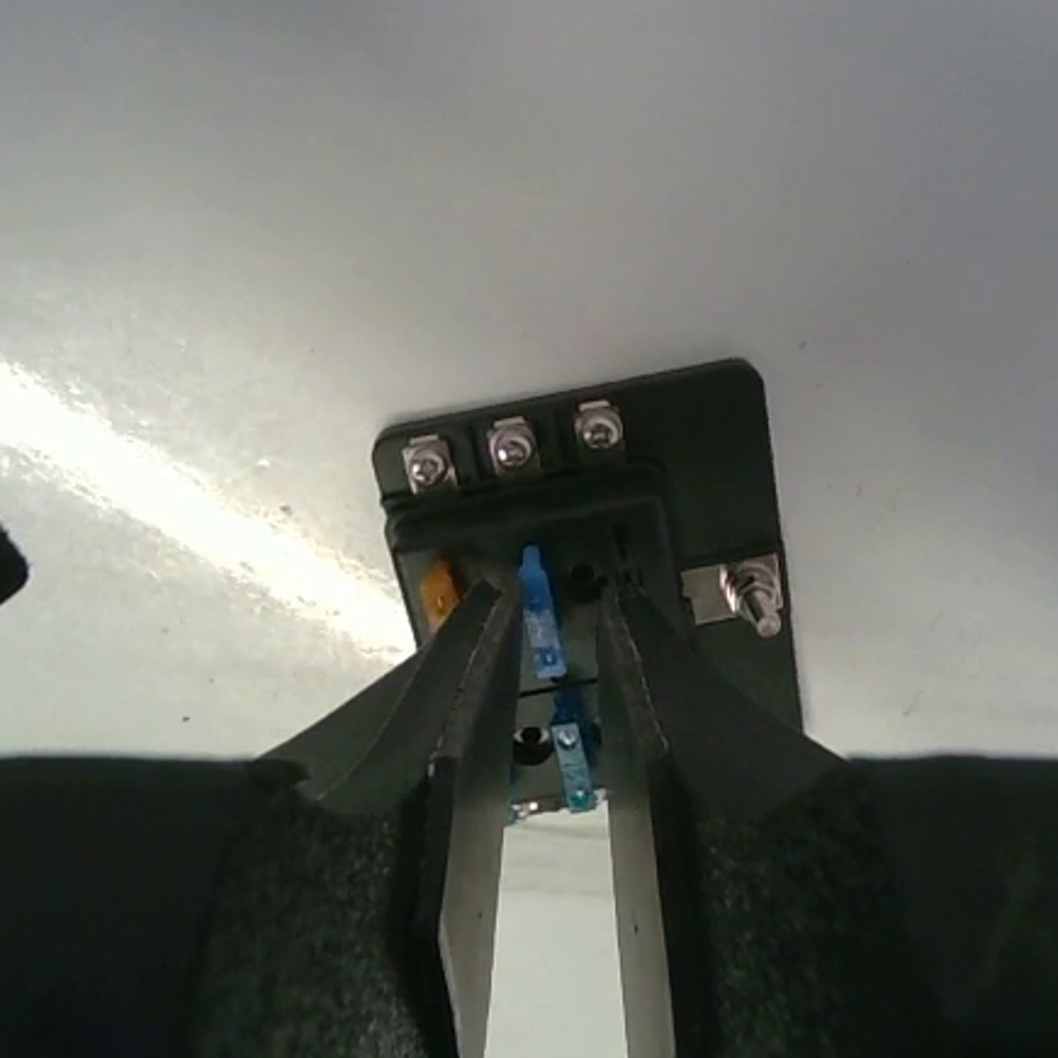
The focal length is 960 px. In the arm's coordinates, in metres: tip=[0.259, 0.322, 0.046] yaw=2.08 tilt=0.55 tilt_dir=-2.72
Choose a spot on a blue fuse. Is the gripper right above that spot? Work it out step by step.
Blue fuse: pixel (538, 618)
Spot straight below the gripper: (538, 568)
Gap right in the image ~ 0.000 m
Gap up in the image ~ -0.008 m
Image right, in the arm's axes = (cos(yaw), sin(yaw)) = (cos(2.08), sin(2.08)) = (-0.487, 0.873)
Image up, in the arm's axes = (-sin(yaw), cos(yaw)) = (-0.873, -0.487)
Move = gap right * image right + gap up * image up = 0.000 * (-0.487, 0.873) + (-0.008) * (-0.873, -0.487) = (0.007, 0.004) m
Goal = tip + move = (0.259, 0.322) + (0.007, 0.004) = (0.266, 0.326) m
Distance to move = sqrt(0.007**2 + 0.004**2) = 0.008 m
Lined up (within 0.02 m)? 0.008 < 0.02, so yes
